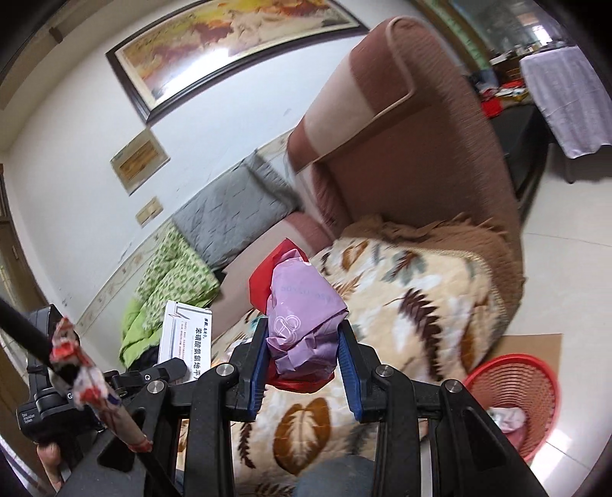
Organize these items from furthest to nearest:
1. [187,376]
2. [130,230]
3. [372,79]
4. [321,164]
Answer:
[130,230]
[321,164]
[372,79]
[187,376]

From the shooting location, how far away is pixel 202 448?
4.2cm

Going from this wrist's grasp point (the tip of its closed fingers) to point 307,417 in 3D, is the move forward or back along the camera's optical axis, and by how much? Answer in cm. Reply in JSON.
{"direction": "forward", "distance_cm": 21.2}

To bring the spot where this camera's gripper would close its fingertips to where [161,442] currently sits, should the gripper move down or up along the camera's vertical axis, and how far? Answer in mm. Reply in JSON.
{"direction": "down", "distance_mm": 17}

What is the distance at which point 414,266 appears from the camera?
1.589ft

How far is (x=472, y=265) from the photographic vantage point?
0.372 m

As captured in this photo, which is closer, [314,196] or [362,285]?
[362,285]

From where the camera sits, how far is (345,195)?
1025mm

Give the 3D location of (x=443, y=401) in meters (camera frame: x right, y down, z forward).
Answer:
(0.047, 0.046, 0.058)

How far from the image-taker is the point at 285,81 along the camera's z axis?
46.03 inches

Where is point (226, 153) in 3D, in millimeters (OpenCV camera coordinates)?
(-425, -626, 1174)

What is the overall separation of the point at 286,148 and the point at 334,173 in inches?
16.99

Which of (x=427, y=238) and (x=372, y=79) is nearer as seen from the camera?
(x=372, y=79)

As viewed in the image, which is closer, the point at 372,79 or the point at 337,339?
the point at 337,339

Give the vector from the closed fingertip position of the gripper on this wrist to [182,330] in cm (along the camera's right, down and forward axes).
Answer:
(-11.9, 2.9, 7.6)

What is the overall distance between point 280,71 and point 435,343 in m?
1.655

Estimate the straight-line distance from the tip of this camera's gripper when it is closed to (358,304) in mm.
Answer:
414

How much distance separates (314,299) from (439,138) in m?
0.521

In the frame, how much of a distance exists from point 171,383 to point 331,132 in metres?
0.783

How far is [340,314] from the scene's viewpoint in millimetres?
105

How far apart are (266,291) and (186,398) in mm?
73

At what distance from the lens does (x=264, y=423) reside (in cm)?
36.9

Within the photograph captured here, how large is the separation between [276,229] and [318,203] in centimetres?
23.5

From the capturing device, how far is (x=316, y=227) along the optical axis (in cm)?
107.1

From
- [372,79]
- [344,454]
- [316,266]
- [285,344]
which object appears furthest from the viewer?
[316,266]

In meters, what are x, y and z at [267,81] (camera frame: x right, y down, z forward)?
(-0.215, -1.157, 1.142)

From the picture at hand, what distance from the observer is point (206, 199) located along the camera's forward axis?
1061mm
